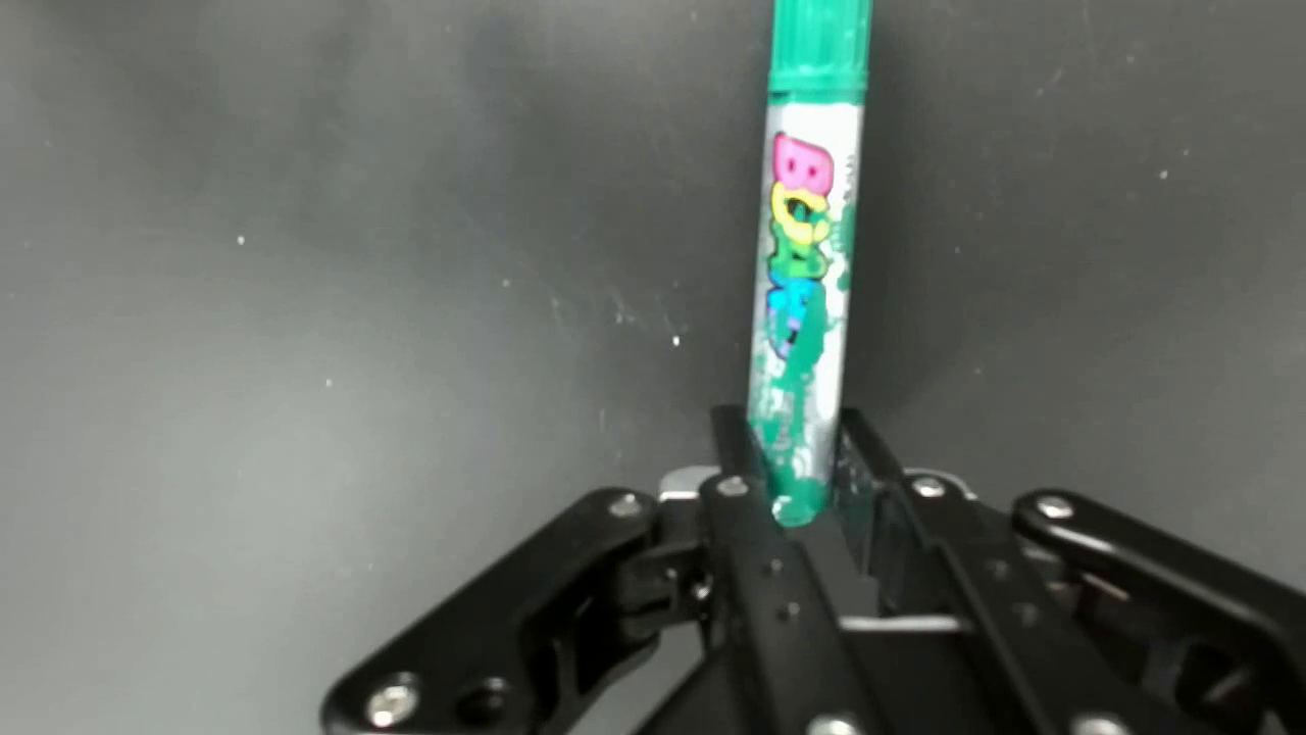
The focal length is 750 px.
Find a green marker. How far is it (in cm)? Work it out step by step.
Location: (812, 236)
Edge pixels: (758, 258), (850, 265)
Apparent size = √((850 − 758)² + (265 − 258)²) = 92 px
Actual size ≈ 1.8 cm
Distance = focal length × actual size ÷ apparent size = 750 × 1.8 ÷ 92 = 14.7 cm
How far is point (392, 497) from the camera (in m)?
0.201
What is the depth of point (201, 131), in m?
0.164
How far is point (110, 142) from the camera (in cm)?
16.6
